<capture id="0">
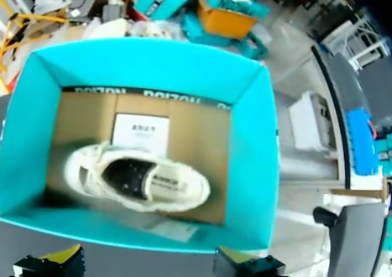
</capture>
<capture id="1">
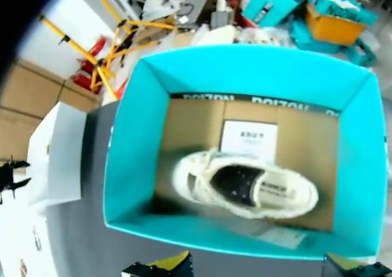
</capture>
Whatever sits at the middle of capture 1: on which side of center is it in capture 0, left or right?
Left.
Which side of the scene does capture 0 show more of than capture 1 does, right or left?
Right.
